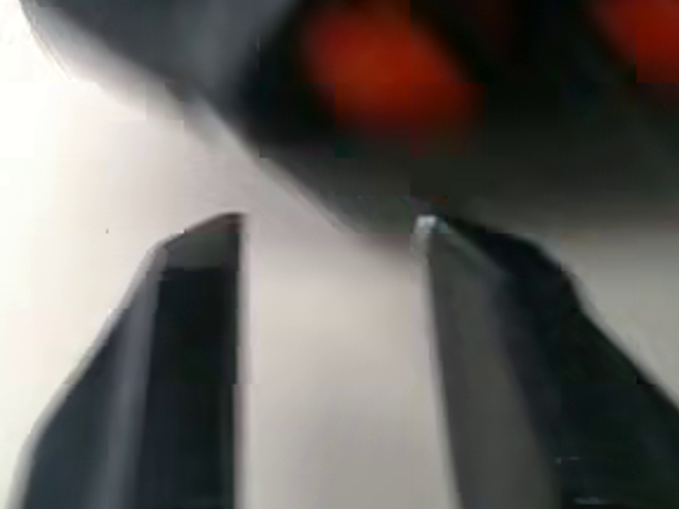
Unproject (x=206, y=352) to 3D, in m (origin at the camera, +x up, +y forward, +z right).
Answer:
(-0.008, 0.072, -0.010)

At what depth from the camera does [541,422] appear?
0.07 metres

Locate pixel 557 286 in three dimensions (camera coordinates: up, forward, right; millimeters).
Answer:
(-3, 82, 19)

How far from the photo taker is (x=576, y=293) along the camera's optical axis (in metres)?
0.08

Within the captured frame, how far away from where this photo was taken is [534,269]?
0.08 m

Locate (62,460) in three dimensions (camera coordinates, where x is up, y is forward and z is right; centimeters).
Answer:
(-1.5, 6.6, -2.0)

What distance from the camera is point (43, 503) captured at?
63 millimetres

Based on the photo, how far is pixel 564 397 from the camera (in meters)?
0.07

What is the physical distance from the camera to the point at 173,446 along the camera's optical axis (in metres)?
0.07

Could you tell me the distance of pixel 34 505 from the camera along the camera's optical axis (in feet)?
0.21

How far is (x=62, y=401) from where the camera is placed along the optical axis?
0.07 metres

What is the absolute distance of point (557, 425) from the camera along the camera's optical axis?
6.8 centimetres
